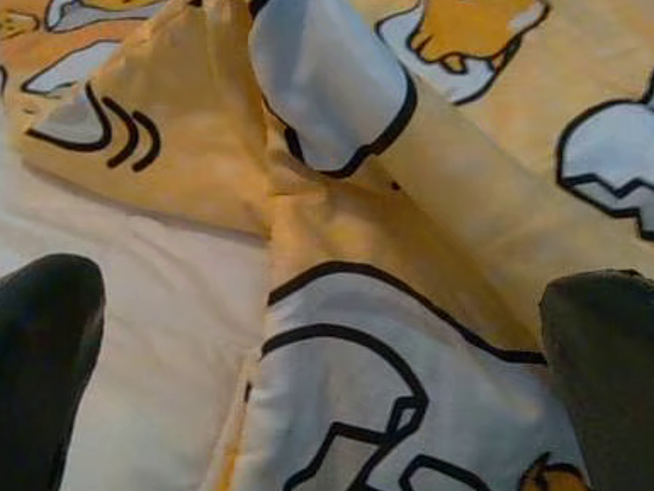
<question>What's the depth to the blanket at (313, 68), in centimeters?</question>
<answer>Around 28.2 centimeters.</answer>
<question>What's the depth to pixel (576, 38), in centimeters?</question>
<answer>Around 50.3 centimeters.</answer>
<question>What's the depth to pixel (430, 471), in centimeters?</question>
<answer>Around 32.9 centimeters.</answer>
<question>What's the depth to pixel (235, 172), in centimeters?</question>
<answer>Around 37.1 centimeters.</answer>
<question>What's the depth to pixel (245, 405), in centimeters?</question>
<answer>Around 30.8 centimeters.</answer>
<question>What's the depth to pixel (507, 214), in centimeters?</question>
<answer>Around 29.3 centimeters.</answer>
